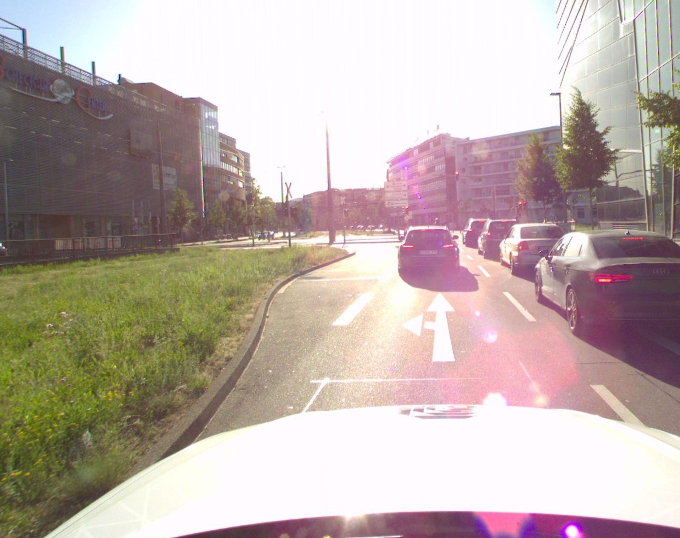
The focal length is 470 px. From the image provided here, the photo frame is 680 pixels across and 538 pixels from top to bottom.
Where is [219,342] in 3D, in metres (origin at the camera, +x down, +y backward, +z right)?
(0.88, -6.36, -1.42)

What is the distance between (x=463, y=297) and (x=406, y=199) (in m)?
30.9

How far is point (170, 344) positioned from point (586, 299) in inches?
194

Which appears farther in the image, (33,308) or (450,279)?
(450,279)

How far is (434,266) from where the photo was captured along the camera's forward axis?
1298 cm

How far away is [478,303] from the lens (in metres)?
8.36

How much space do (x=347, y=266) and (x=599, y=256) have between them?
493 inches

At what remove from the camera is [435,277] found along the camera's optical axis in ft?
40.9

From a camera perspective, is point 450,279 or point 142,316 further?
point 450,279

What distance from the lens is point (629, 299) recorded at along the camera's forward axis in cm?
463

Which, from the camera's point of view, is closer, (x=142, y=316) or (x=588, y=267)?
(x=588, y=267)

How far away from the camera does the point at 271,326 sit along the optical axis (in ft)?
25.2

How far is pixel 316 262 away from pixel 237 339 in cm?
1249

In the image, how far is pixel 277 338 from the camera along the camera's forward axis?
267 inches

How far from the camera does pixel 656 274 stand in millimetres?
5062

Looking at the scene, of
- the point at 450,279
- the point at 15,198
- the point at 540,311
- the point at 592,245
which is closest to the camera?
the point at 592,245

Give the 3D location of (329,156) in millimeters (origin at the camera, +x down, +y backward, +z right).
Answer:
(-10731, -45535, -739)

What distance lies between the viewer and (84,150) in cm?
6757

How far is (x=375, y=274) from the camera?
14.0m

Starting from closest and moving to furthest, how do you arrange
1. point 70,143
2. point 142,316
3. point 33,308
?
point 142,316, point 33,308, point 70,143

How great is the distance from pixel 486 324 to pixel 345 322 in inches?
84.2

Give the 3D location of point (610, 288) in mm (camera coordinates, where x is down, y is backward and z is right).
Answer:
(257, -5228, 3283)

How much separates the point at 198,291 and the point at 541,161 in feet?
83.5
